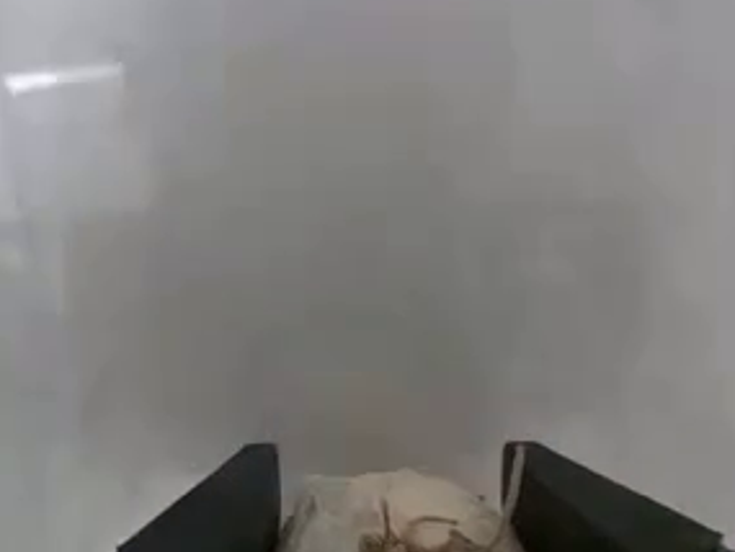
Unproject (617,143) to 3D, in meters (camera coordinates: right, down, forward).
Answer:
(0.033, -0.017, 0.114)

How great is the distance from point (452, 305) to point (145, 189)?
0.043 m

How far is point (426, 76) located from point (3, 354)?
65mm

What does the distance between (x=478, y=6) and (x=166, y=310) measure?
5.5cm

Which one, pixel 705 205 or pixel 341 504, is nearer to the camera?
pixel 341 504

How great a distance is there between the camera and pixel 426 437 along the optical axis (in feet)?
0.387

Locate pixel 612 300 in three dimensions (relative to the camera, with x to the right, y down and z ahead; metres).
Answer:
(0.034, 0.004, 0.118)

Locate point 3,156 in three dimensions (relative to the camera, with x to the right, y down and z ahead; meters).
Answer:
(-0.045, -0.015, 0.101)

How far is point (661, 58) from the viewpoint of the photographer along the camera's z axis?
0.370 ft

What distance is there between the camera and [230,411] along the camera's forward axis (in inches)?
4.43

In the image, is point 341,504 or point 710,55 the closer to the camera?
point 341,504

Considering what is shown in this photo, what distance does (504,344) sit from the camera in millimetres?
117

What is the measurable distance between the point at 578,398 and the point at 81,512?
72 millimetres

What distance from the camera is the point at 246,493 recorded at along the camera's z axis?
3.37 inches

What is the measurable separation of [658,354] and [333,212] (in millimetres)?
51

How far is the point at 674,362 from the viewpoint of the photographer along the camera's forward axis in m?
0.122

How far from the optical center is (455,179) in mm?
111

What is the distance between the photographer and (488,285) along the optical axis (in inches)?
4.53

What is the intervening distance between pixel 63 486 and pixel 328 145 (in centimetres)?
5.8

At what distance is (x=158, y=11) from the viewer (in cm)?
10.1
